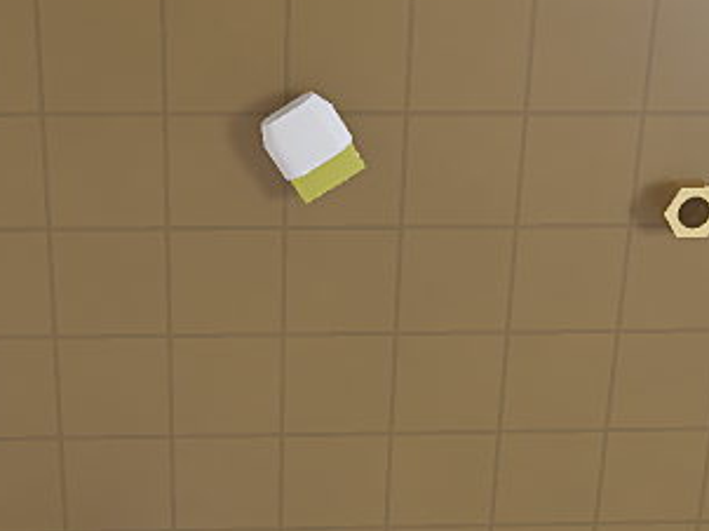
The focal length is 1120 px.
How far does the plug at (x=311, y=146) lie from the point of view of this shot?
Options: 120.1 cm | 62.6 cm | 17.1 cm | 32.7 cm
32.7 cm
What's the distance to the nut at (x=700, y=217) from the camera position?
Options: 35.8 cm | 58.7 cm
35.8 cm
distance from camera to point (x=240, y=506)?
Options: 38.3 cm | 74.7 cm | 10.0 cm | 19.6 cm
38.3 cm
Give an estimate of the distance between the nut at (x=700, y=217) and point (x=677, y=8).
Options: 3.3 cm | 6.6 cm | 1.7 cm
6.6 cm
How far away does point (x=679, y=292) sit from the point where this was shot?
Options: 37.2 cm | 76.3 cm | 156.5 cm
37.2 cm
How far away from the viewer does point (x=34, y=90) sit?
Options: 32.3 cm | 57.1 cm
32.3 cm
